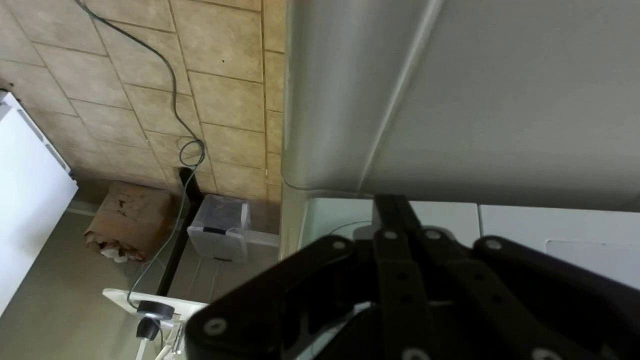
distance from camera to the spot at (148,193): 2.38 metres.
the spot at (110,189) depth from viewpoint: 2.37 metres.
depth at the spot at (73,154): 2.16 metres.
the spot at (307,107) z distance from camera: 0.18 metres.
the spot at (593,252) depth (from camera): 0.19 metres.
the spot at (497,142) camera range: 0.19 metres.
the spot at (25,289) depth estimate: 2.32 metres.
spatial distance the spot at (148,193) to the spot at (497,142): 2.51 metres.
